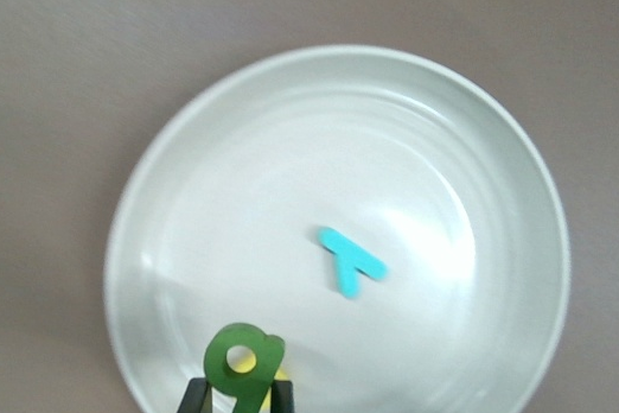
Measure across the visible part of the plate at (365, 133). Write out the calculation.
Actual size ≈ 19.5 cm
Edges: (118, 206), (568, 291)
Size in the image = √((568 - 118)² + (291 - 206)²) = 458 px
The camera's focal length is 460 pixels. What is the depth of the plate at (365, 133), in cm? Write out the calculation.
Distance = focal length · actual size / size in the image = 460 · 19.5 / 458 = 19.6 cm
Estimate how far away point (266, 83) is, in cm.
18.2
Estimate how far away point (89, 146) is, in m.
0.201
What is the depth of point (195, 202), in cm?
19.9
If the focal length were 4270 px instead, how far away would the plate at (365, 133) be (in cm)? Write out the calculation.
Distance = focal length · actual size / size in the image = 4270 · 19.5 / 458 = 181.8 cm
